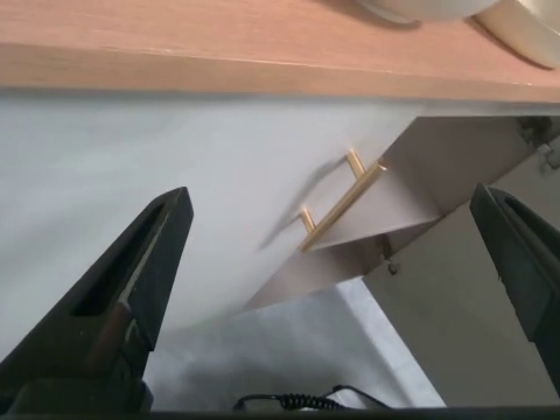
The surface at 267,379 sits 0.86 metres from the camera.
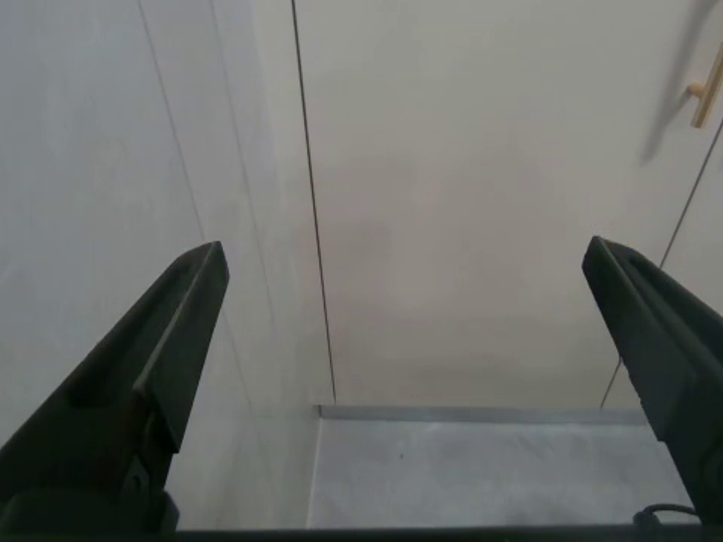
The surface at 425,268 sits 0.56 metres from the camera.
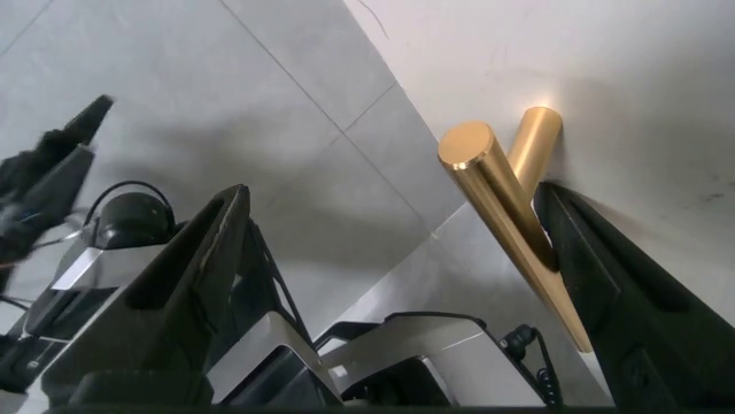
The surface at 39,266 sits 0.60 metres from the camera.
